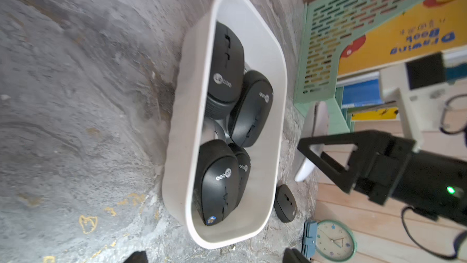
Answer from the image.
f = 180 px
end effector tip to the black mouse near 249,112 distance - 17 cm
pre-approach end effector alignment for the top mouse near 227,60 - 1 cm to the right, 9 cm up
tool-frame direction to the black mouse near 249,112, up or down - up
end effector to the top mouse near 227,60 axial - 14 cm
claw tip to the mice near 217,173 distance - 9 cm
